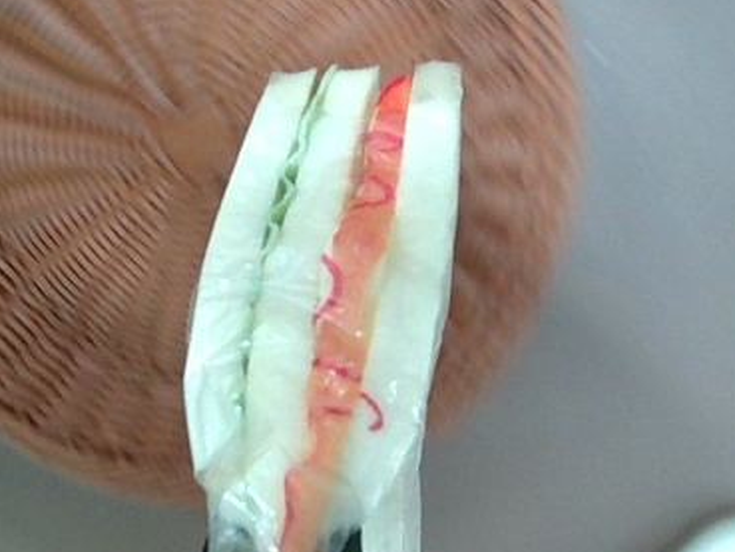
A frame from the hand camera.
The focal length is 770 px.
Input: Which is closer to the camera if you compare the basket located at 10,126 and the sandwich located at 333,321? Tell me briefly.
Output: Pretty sure it's the sandwich.
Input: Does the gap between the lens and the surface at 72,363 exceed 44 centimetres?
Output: no
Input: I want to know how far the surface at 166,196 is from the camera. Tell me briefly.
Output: Somewhere near 33.6 centimetres.
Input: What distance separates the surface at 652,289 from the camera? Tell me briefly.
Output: It's about 33.6 centimetres away.
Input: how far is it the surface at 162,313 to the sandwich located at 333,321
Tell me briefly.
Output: 22.6 centimetres or so.
